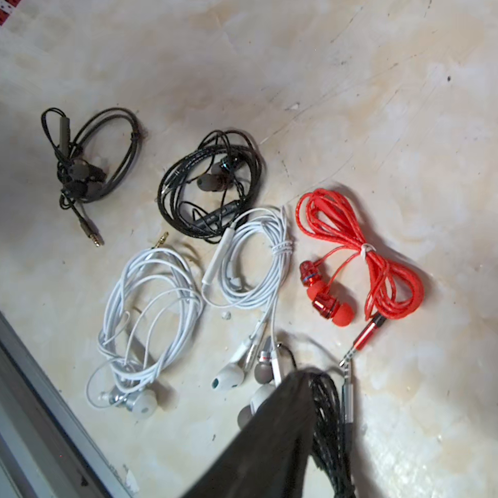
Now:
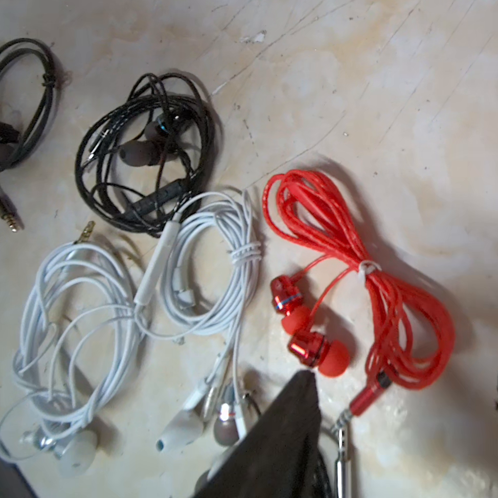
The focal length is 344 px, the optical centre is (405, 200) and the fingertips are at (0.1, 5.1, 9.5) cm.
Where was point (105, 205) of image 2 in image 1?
[177, 221]
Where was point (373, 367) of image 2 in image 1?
[369, 314]
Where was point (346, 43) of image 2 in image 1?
[354, 110]
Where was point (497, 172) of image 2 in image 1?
[451, 188]
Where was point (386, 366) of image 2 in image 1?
[378, 308]
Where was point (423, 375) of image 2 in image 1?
[403, 309]
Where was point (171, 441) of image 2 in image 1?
[224, 379]
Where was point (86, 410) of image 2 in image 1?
[154, 369]
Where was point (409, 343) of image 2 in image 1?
[394, 295]
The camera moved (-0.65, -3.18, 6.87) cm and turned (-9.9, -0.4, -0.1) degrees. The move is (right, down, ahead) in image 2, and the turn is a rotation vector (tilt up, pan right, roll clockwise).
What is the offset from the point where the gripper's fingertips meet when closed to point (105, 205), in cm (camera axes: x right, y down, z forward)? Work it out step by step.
In image 1: (177, 221)
Lens distortion: small
With the camera's turn undone = (177, 221) rotated by (9.9, 0.4, 0.1) degrees = (179, 161)
Shift in x = 179 - 105 = 74 px
Pixels from centre = 179 - 405 = -226 px
Depth = (focal length · move right - pixels from centre · move ahead) / shift = (344 · (-0.65) - (-226) · 6.87) / 74 = (-223.6 - (-1552.62)) / 74 = 1329.02 / 74 = 18.0 cm
Right of the camera = (x - centre x) · depth / focal length = (105 - 405) · 18.0 / 344 = -15.7 cm
Down from the camera = (y - centre y) · depth / focal length = (205 - 200) · 18.0 / 344 = 0.3 cm
Offset = (right, down, depth) - fingertips = (-15.7, 0.3, 18.0) - (0.1, 5.1, 9.5) = (-15.8, -4.8, 8.5) cm
Between the fingers? no
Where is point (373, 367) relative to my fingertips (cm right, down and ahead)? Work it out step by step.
In image 1: (369, 314)
Lens distortion: small
With the camera's turn undone = (369, 314) rotated by (9.9, 0.4, 0.1) degrees = (373, 251)
Shift in y = 251 - 367 = -116 px
Pixels from centre = 251 - 200 = 51 px
Depth = (focal length · move down - pixels from centre · move ahead) / shift = (344 · (-3.18) - 51 · 6.87) / (-116) = (-1093.92 - 350.37) / (-116) = -1444.29 / (-116) = 12.5 cm
Right of the camera ≈ -1.2 cm
Down from the camera ≈ 5.6 cm
Offset = (right, down, depth) - fingertips = (-1.2, 5.6, 12.5) - (0.1, 5.1, 9.5) = (-1.3, 0.5, 3.0) cm
Between the fingers? no
